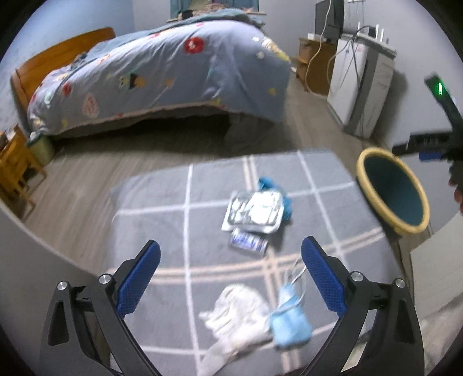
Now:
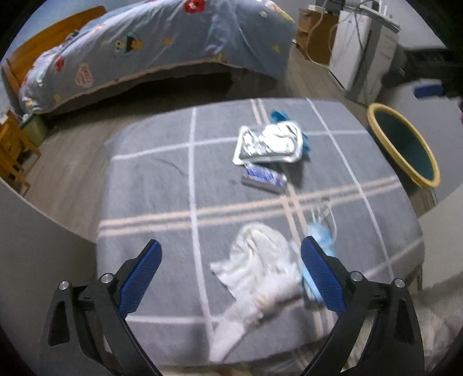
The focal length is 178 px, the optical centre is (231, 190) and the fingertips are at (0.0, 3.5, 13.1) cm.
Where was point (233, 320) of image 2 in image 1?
[216, 354]
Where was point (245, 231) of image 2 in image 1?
[228, 290]
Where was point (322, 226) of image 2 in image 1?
[293, 285]
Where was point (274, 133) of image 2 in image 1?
[259, 202]
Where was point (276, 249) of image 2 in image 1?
[252, 305]
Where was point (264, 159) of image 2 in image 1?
[248, 228]
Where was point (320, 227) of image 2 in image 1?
[290, 288]
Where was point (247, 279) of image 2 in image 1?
[227, 326]
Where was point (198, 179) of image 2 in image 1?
[191, 241]
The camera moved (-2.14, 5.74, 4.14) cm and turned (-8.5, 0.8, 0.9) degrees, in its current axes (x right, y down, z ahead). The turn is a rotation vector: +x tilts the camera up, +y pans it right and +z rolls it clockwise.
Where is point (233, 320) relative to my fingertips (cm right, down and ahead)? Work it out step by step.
Match in image 1: (216, 354)
Lens distortion: too large to triangulate
Depth by eye ≈ 14.0 cm
Right of the camera ≈ 0.2 cm
Down from the camera ≈ 12.6 cm
Offset = (right, down, depth) - fingertips = (0.2, 12.6, 14.0) - (0.0, 3.5, 13.1) = (0.2, 9.1, 0.9) cm
Between the fingers? no
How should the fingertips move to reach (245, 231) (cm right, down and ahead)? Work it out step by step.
Match in image 1: (228, 290)
Lens distortion: too large to triangulate
Depth by eye ≈ 18.4 cm
Right of the camera = (x - centre x) · depth / focal length = (245 - 231) · 18.4 / 178 = 1.4 cm
Down from the camera = (y - centre y) · depth / focal length = (231 - 190) · 18.4 / 178 = 4.2 cm
Offset = (right, down, depth) - fingertips = (1.4, 4.2, 18.4) - (0.0, 3.5, 13.1) = (1.4, 0.7, 5.3) cm
Between the fingers? no
